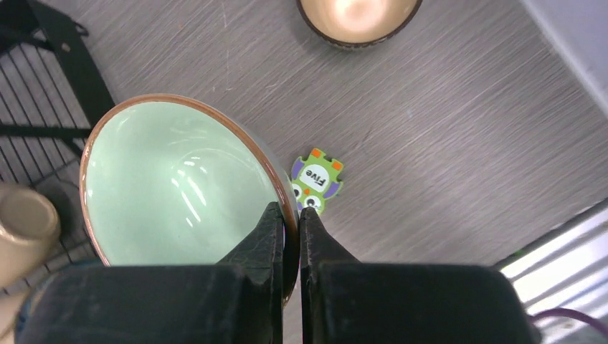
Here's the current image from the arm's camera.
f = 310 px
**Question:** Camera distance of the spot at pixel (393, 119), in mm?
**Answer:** ~324 millimetres

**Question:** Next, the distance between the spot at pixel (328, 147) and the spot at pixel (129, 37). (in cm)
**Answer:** ~26.6 centimetres

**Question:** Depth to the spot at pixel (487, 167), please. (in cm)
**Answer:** ~31.5 centimetres

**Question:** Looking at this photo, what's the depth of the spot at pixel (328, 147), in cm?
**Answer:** ~33.6 centimetres

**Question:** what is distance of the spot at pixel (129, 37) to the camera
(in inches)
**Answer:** ~14.2 inches

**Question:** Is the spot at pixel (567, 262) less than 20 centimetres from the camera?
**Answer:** nope

